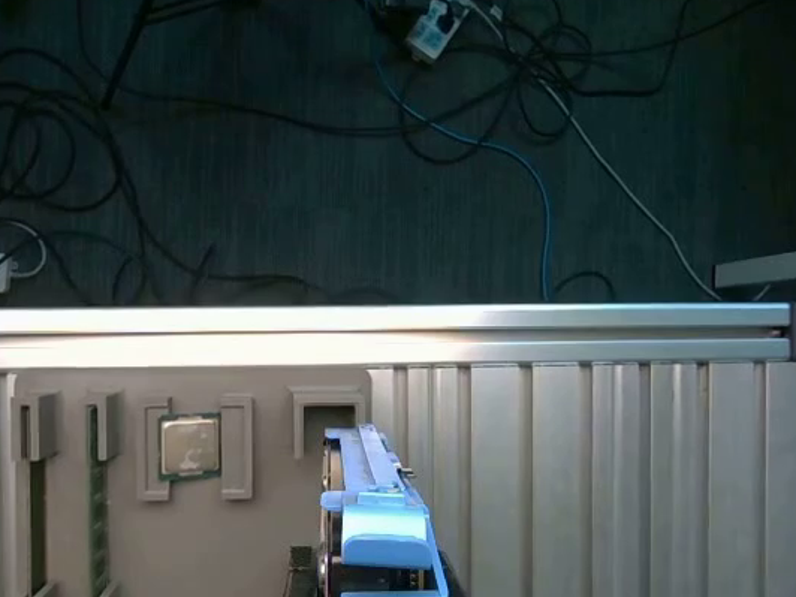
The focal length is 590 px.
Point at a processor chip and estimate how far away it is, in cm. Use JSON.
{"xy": [187, 446], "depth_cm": 34.0}
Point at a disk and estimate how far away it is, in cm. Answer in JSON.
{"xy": [377, 563], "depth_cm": 11.7}
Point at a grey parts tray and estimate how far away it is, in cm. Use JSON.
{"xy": [267, 552], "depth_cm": 35.1}
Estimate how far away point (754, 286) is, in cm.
124.6
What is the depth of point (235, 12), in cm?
117.8
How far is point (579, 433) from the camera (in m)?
0.38
